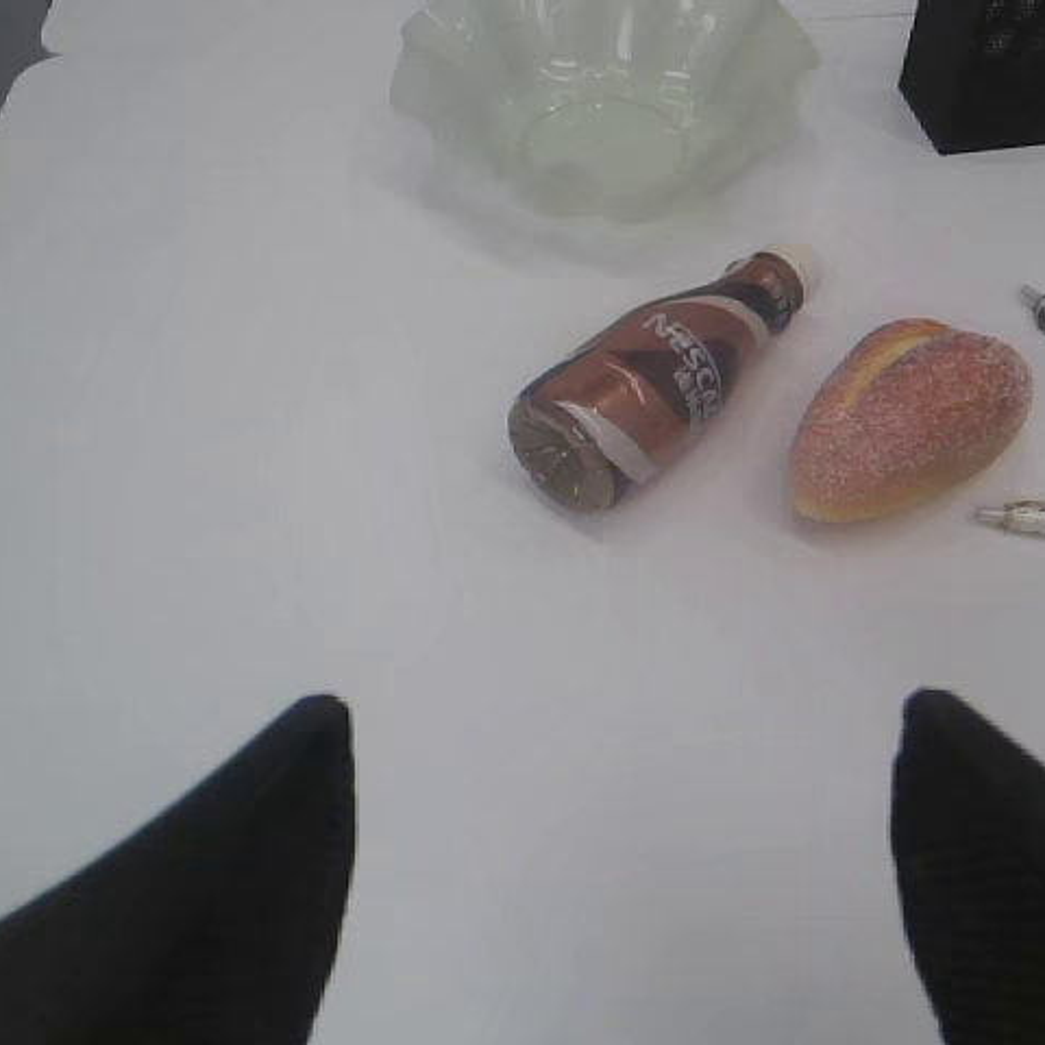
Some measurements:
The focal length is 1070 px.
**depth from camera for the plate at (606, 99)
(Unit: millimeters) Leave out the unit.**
622

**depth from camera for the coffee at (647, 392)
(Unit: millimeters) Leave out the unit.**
408

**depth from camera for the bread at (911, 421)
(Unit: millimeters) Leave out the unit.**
395

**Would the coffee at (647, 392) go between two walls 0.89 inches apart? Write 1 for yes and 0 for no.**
0

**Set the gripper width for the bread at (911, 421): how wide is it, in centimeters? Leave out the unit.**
6.5

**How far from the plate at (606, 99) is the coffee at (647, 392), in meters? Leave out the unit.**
0.286

